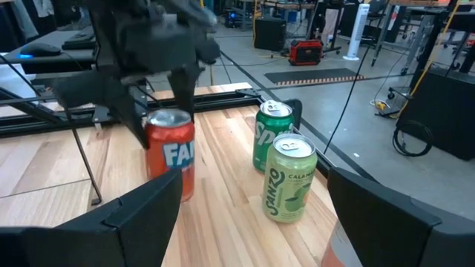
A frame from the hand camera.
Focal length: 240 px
**Question:** If a pointer moved straight across the picture from right to left, would it pass the green can at pixel 292,155 before the orange-red can at pixel 168,126?
**Answer:** Yes

**Question:** Using column numbers that increase to the right, is the column of the orange-red can at pixel 168,126 the smaller number compared with the green can at pixel 292,155?
**Answer:** Yes

